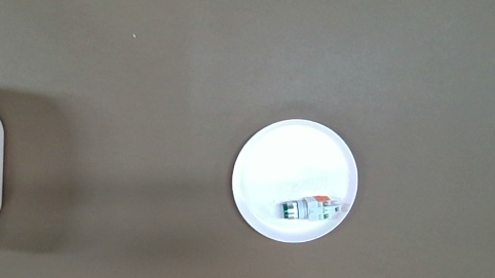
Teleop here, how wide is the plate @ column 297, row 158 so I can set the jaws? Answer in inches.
about 7.3 in

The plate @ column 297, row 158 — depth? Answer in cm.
about 59.7 cm

